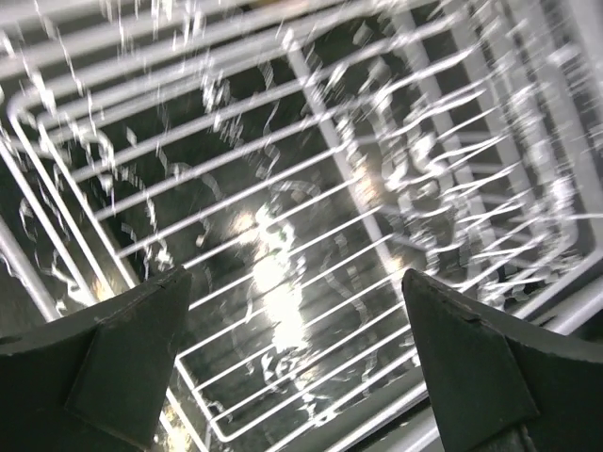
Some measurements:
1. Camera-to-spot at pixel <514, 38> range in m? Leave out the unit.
0.396
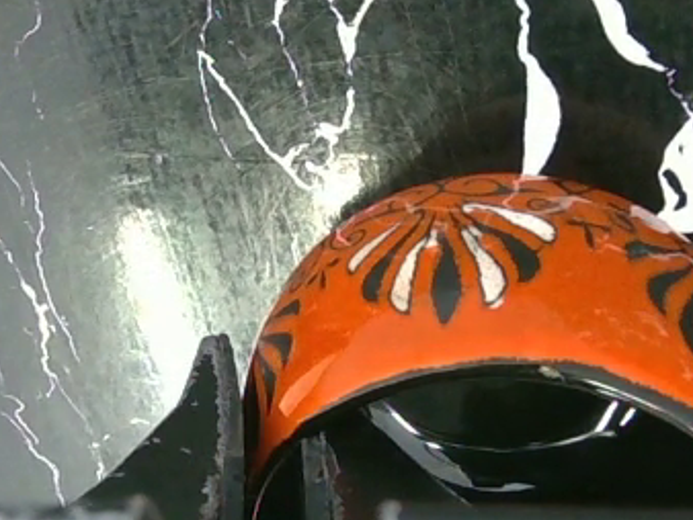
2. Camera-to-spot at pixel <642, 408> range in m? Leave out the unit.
0.100
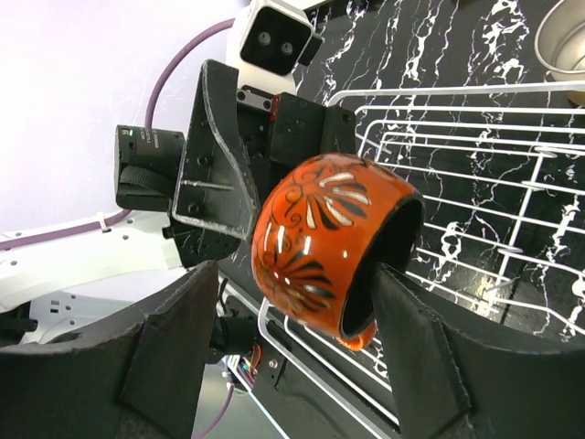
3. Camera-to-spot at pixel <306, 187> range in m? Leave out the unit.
0.141
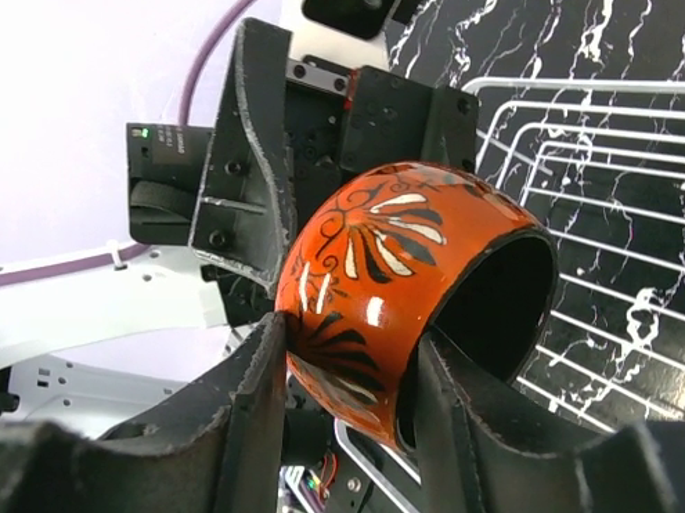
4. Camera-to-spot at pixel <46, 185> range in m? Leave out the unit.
0.689
